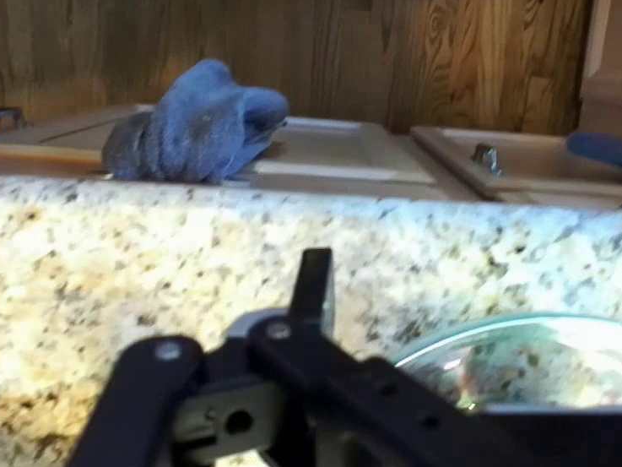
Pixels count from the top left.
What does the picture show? It shows a black gripper above a speckled counter, with a clear glass dish nearby and a blue-grey cloth by the cabinets.
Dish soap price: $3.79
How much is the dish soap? The dish soap costs $3.79.
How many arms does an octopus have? An octopus has eight arms.
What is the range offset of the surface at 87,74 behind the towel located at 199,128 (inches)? 29.2 in
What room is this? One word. Kitchen
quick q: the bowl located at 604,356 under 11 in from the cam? no
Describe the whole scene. A black gripper reaches over a speckled stone countertop, with a clear glass dish at the lower right. Beyond the counter's edge are light-coloured cabinet doors, a bunched blue-grey cloth and a brown wood floor. Part of another blue item shows at the right edge.
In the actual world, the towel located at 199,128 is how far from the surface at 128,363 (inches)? 17.0 in
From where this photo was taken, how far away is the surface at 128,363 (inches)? 4.3 in
